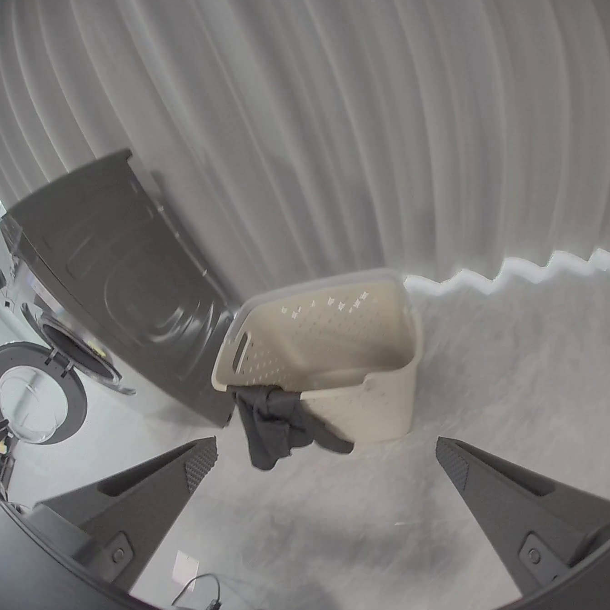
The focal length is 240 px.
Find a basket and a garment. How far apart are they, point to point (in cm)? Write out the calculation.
Basket: pixel (338, 355), depth ≈ 69.0 cm
Garment: pixel (274, 422), depth ≈ 39.7 cm
Gap in the image plane ≈ 15.8 cm
Depth gap = 69.0 - 39.7 = 29.3 cm
Distance = sqrt(gap in the image plane^2 + depth gap^2) = sqrt(15.8^2 + 29.3^2) = 33.3 cm
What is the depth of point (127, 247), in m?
0.473
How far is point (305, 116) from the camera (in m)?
0.509
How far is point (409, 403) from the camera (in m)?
0.398
